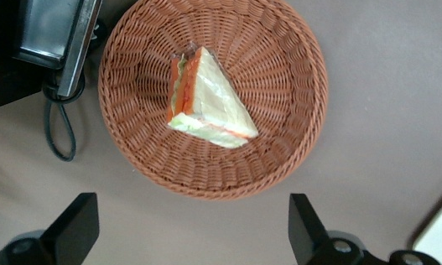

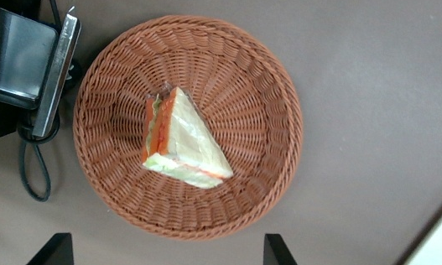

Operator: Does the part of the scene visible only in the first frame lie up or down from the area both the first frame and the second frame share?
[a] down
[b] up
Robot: a
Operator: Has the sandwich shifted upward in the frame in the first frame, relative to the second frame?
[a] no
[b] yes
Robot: b
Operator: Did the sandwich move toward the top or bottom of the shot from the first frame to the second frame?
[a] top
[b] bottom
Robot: b
